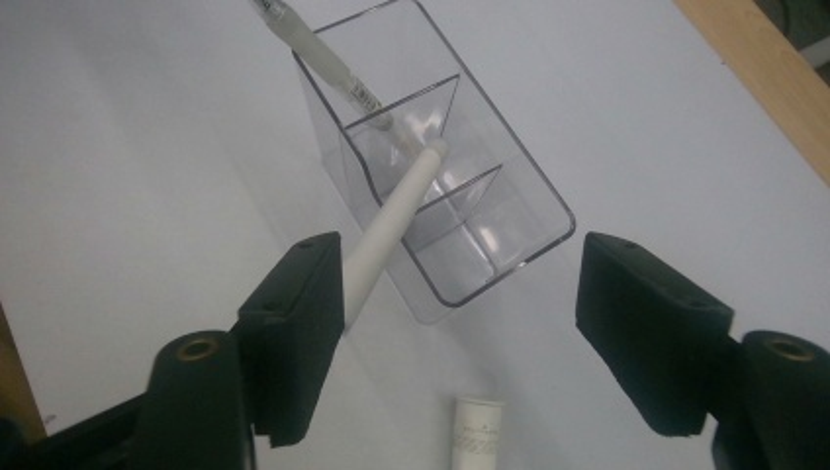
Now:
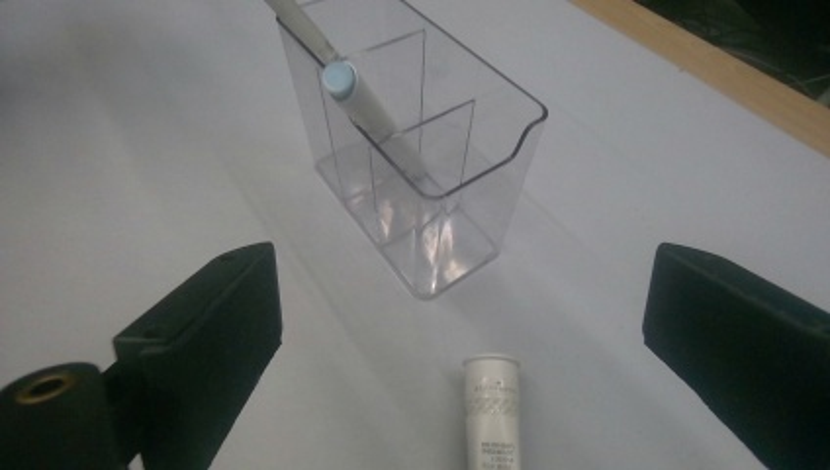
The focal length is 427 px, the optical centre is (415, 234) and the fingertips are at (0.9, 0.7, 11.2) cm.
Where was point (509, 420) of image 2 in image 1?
[490, 457]
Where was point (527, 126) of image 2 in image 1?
[550, 242]
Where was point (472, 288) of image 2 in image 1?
[471, 314]
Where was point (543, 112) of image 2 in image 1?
[568, 226]
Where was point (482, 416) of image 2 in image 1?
[467, 453]
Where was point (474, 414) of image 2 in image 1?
[461, 448]
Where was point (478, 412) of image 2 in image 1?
[464, 448]
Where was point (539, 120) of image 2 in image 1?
[563, 237]
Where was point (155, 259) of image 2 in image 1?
[162, 258]
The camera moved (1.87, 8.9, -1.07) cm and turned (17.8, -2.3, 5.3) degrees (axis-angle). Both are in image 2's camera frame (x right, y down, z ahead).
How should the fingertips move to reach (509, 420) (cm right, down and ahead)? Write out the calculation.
Same point in image 1: (490, 457)
Lens distortion: small
Corrected for the turn = (490, 457) rotated by (-17.8, 2.3, -5.3) degrees = (563, 658)
Disparity in y = 658 - 420 = 238 px
Pixels from centre = 658 - 234 = 424 px
Depth = (focal length * move down - pixels from centre * move ahead) / disparity = (427 * 8.9 - 424 * (-1.07)) / 238 = (3800.3 - (-453.68)) / 238 = 4253.98 / 238 = 17.9 cm
Right of the camera = (x - centre x) * depth / focal length = (509 - 415) * 17.9 / 427 = 3.9 cm
Down from the camera = (y - centre y) * depth / focal length = (420 - 234) * 17.9 / 427 = 7.8 cm
Offset = (right, down, depth) - fingertips = (3.9, 7.8, 17.9) - (0.9, 0.7, 11.2) = (3.0, 7.1, 6.7) cm
Would the fingertips close on that exact spot? no
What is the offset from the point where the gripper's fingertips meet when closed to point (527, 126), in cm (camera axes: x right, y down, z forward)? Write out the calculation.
Same point in image 1: (550, 242)
Lens distortion: small
Corrected for the turn = (550, 242) rotated by (-17.8, 2.3, -5.3) degrees = (583, 366)
Disparity in y = 366 - 126 = 240 px
Pixels from centre = 366 - 234 = 132 px
Depth = (focal length * move down - pixels from centre * move ahead) / disparity = (427 * 8.9 - 132 * (-1.07)) / 240 = (3800.3 - (-141.24)) / 240 = 3941.54 / 240 = 16.4 cm
Right of the camera = (x - centre x) * depth / focal length = (527 - 415) * 16.4 / 427 = 4.3 cm
Down from the camera = (y - centre y) * depth / focal length = (126 - 234) * 16.4 / 427 = -4.1 cm
Offset = (right, down, depth) - fingertips = (4.3, -4.1, 16.4) - (0.9, 0.7, 11.2) = (3.4, -4.8, 5.2) cm
Would the fingertips close on that exact spot? no
